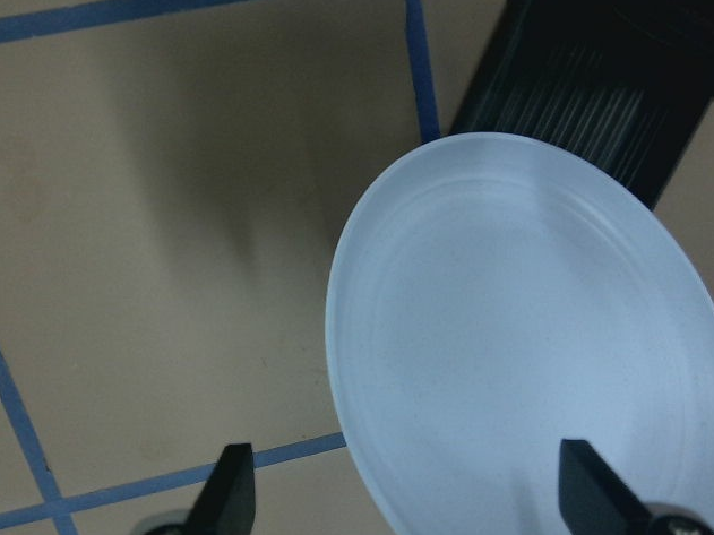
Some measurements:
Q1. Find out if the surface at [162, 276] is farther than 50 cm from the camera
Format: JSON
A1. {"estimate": false}

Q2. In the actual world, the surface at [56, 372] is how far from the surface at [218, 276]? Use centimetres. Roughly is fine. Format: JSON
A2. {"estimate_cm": 10}

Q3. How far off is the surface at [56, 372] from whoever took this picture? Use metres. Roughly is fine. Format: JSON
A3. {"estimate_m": 0.27}

